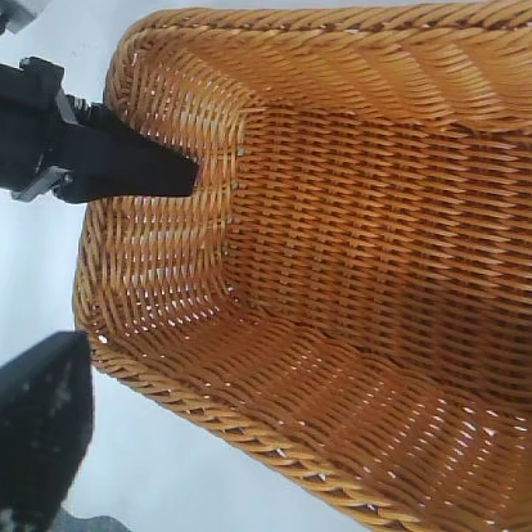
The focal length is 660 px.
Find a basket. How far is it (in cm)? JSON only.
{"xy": [429, 203], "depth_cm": 32.1}
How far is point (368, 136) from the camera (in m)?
0.346
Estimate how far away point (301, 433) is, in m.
0.278
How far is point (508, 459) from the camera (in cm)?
26.1
